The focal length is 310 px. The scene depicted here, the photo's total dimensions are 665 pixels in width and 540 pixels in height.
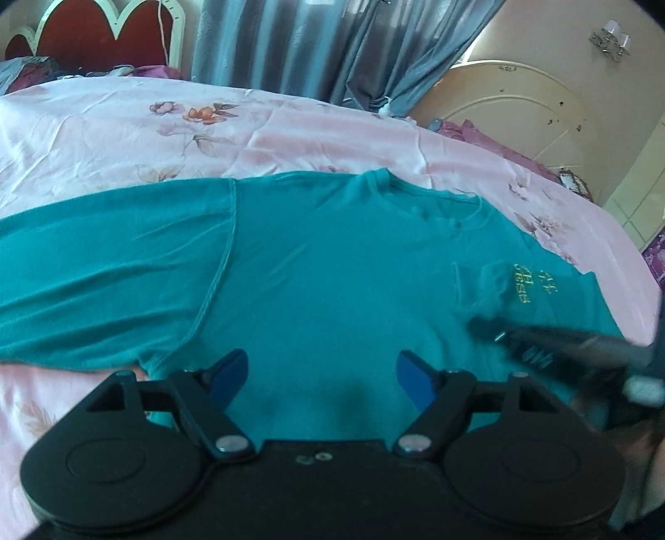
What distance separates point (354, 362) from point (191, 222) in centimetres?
16.1

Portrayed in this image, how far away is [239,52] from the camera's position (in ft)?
3.575

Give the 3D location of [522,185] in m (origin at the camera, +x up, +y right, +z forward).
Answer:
(0.193, 0.395, 0.506)

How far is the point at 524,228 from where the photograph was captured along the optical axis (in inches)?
16.08

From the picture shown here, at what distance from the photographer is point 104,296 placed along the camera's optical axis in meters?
0.166

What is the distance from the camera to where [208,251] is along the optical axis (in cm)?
21.2

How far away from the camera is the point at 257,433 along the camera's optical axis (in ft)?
0.485

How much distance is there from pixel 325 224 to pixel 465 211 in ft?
0.652

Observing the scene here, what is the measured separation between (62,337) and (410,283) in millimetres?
261

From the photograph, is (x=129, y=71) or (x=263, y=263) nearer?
(x=263, y=263)

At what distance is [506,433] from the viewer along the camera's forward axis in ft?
0.189

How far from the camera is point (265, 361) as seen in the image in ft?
0.579

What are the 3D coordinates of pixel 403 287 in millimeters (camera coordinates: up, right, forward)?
(-5, 64, 246)

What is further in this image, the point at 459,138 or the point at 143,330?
the point at 459,138

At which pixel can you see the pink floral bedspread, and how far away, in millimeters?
(124,137), 269 millimeters

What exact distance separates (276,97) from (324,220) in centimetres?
30.1

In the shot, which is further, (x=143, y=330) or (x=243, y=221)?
(x=243, y=221)

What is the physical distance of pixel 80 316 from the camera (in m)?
0.152

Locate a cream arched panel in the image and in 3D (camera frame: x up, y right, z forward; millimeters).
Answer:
[519, 116], at (966, 1132, 1351)

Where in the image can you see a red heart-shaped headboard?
[96, 37]

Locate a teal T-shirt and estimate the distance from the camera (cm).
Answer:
[312, 270], 23.1 cm
